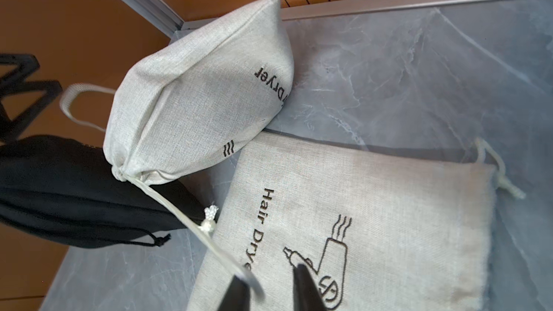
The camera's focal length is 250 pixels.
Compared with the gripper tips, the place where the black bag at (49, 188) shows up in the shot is higher.
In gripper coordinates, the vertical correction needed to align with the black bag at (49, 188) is 5 cm down.
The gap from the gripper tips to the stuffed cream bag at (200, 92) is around 16 cm.
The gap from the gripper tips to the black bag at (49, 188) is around 23 cm.
